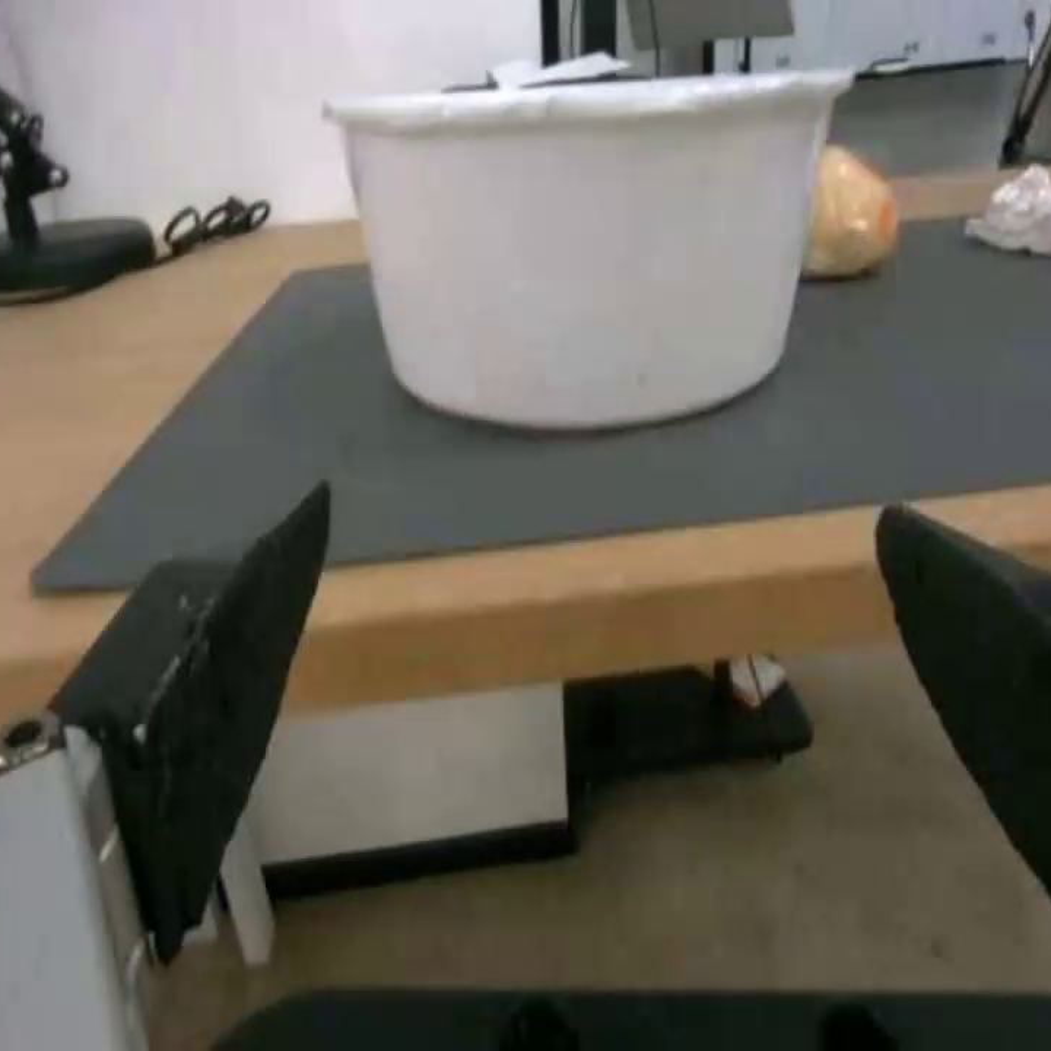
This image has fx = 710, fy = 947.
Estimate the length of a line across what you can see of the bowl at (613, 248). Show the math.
True size ≈ 17.7 cm
Opposite edges: (366, 247), (802, 249)
Size in pixels = √((802 - 366)² + (249 - 247)²) = 436 px
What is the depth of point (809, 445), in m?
0.269
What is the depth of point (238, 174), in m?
0.764
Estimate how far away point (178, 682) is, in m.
0.082
